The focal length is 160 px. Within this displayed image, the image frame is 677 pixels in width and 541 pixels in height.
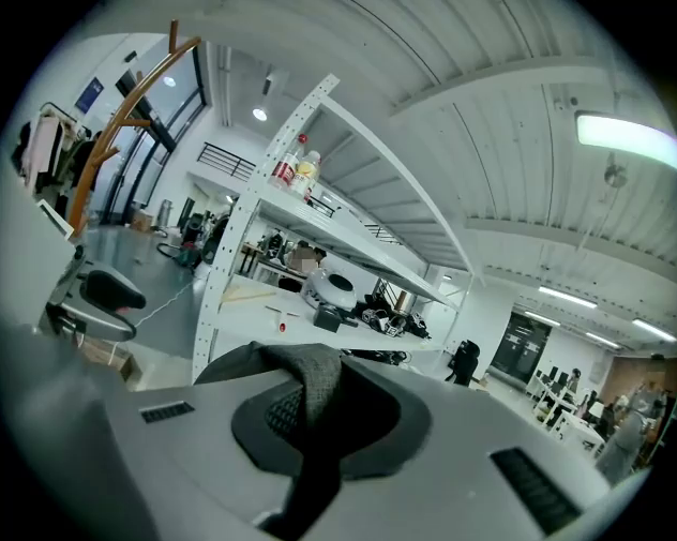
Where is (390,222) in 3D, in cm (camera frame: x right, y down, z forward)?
(44.8, -41.8, 133.8)

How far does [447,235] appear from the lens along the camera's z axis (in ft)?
3.33

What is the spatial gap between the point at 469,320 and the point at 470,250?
267.5 cm

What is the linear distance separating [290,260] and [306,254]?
30.2 centimetres

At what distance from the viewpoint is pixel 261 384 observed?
0.217ft

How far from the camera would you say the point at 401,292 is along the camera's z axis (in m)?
4.99

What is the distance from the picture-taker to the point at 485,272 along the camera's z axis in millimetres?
3316

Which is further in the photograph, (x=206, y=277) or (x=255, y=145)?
(x=255, y=145)

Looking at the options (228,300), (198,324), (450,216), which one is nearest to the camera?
(198,324)

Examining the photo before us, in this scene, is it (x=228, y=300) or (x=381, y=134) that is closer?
(x=228, y=300)

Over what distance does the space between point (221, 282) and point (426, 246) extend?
1634 mm

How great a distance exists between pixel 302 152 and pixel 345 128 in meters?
0.26

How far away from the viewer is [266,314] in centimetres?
60.4

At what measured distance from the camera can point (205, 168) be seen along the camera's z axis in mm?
3952

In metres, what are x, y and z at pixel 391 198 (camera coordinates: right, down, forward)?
(0.341, -0.466, 0.975)

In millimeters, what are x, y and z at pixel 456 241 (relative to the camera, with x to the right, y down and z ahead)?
(916, -231, 1087)

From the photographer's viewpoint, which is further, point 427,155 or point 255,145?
point 255,145

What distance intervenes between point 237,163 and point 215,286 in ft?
20.31

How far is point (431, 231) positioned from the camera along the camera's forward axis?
3.754 ft

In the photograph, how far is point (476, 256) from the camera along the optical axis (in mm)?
2930

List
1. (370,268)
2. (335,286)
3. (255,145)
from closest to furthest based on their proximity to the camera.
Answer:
1. (335,286)
2. (370,268)
3. (255,145)

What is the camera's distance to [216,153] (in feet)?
13.01

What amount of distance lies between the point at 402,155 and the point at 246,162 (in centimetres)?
527.6
